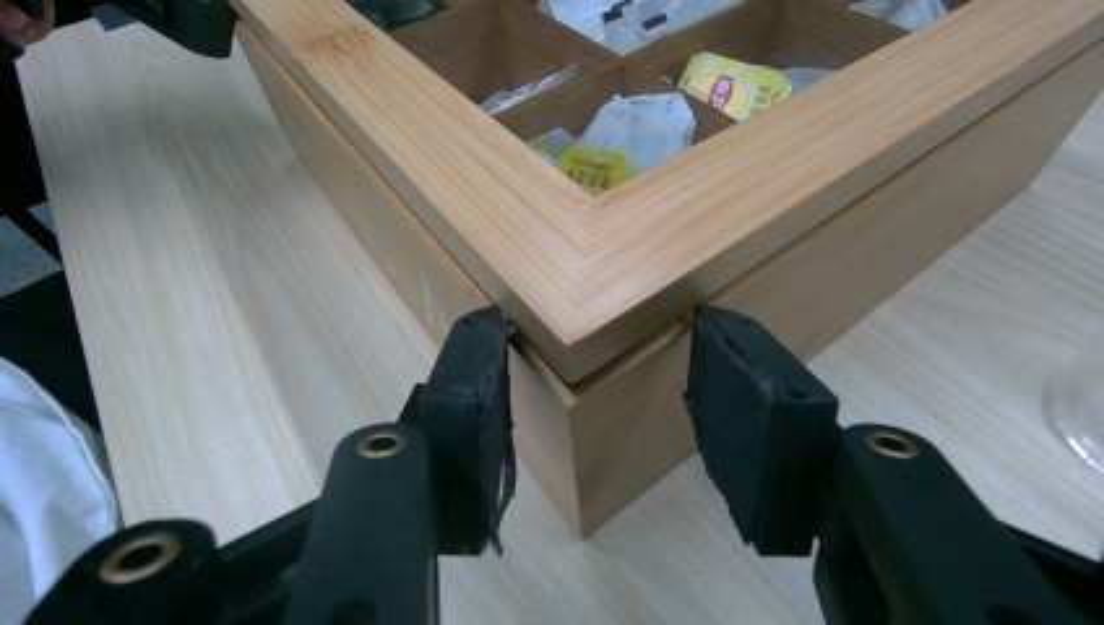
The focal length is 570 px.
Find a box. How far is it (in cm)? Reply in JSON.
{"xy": [779, 227], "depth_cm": 10.1}
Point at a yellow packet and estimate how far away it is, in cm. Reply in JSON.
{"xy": [740, 87], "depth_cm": 17.2}
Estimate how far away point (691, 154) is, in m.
0.11
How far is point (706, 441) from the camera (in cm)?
8.7
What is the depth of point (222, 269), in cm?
23.2
